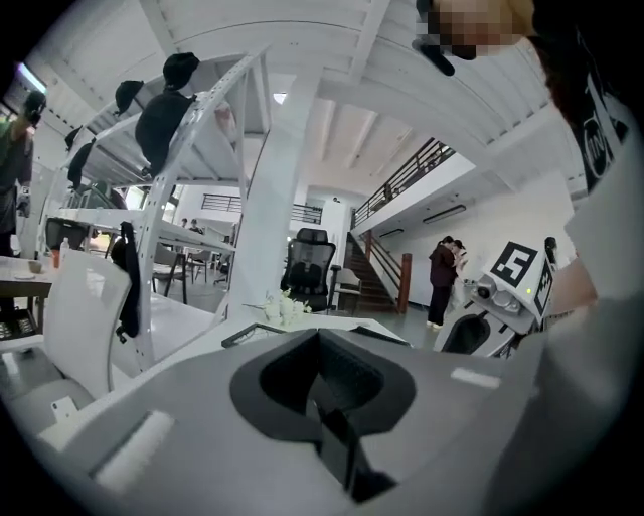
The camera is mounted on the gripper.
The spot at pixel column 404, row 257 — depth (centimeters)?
289.1 cm
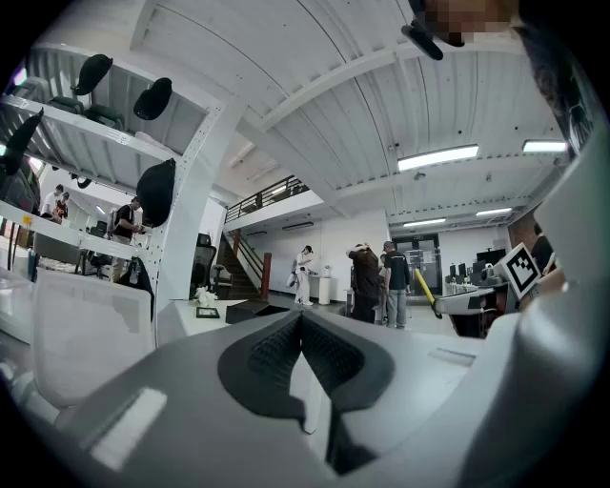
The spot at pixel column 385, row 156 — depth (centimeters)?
191.7 cm
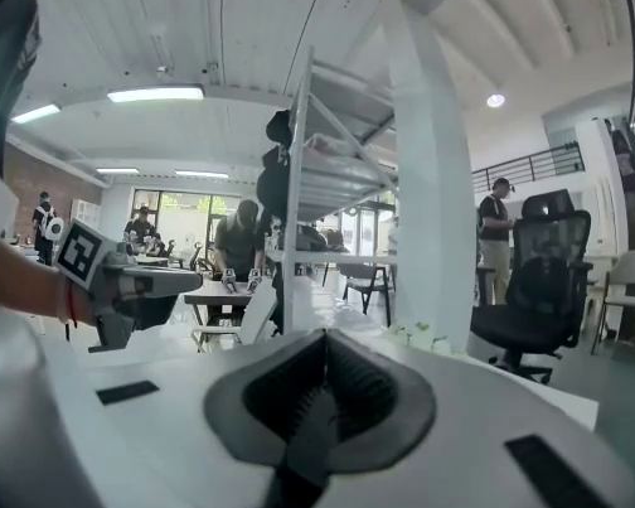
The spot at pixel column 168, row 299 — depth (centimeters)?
23.1 cm
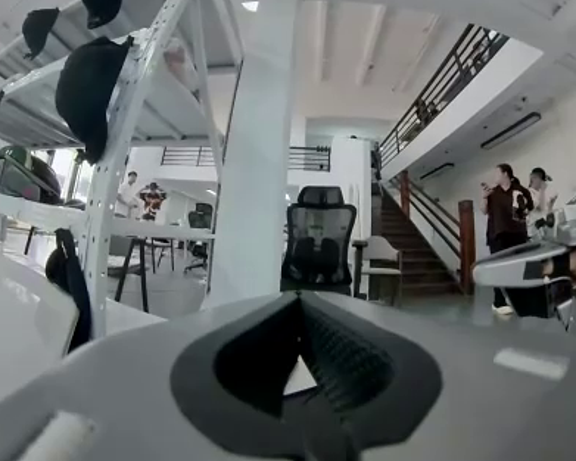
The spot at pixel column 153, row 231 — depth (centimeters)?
52.5 cm
